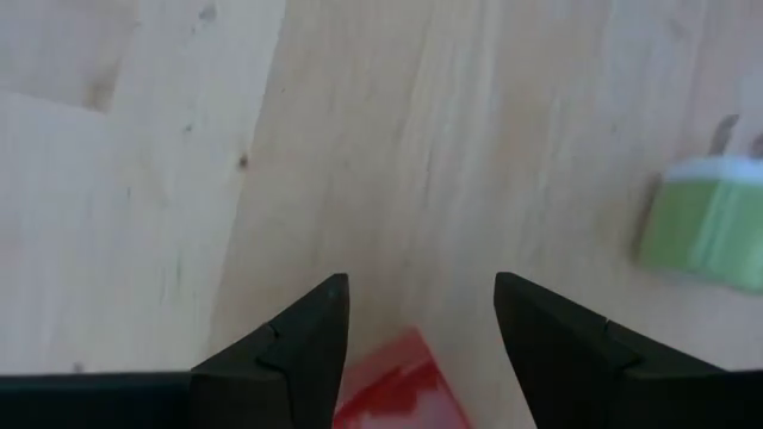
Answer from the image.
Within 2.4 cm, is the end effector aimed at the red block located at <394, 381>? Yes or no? No.
